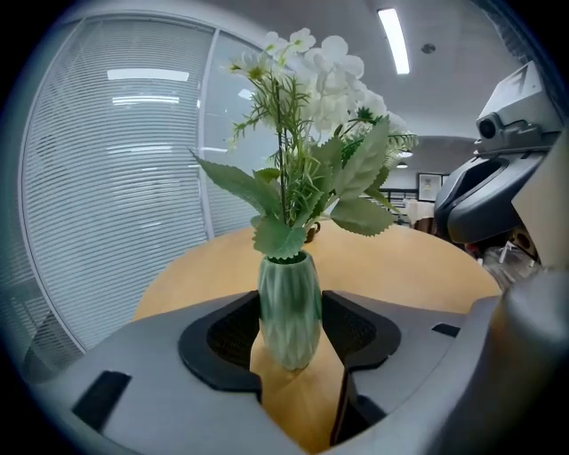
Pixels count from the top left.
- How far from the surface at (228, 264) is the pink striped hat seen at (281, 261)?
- I don't see a pink striped hat.
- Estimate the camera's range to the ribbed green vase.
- ~80 mm.
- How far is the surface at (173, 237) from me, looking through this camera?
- ~579 mm.
